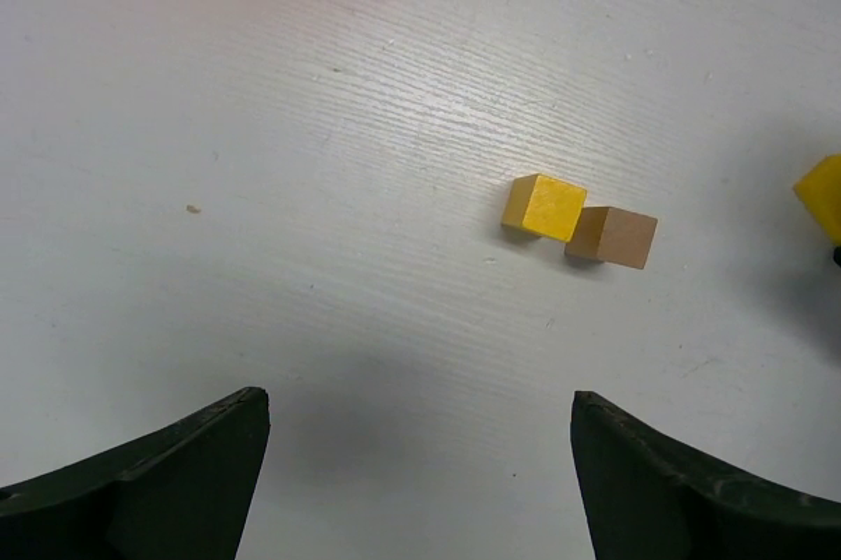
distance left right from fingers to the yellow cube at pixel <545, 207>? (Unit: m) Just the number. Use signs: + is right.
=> 0.053
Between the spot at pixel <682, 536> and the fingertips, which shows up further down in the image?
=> The spot at pixel <682, 536>.
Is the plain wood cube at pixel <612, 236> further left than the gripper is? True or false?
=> False.
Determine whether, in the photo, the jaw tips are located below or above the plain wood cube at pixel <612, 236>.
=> Below.
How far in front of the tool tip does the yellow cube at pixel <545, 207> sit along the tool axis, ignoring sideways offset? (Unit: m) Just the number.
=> 0.119
